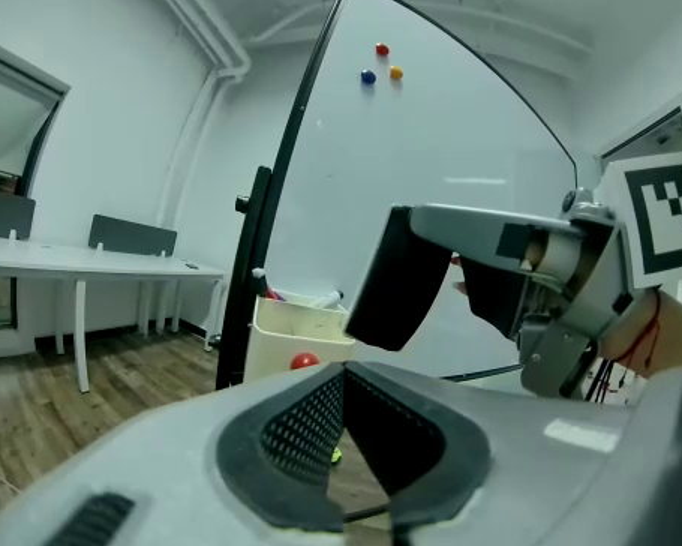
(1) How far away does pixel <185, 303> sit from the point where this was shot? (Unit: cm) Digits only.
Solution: 203.2
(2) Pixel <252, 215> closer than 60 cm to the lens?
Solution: yes
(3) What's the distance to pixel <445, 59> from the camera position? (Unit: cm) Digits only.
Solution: 38.2
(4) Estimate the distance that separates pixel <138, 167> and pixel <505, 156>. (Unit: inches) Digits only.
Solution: 93.3
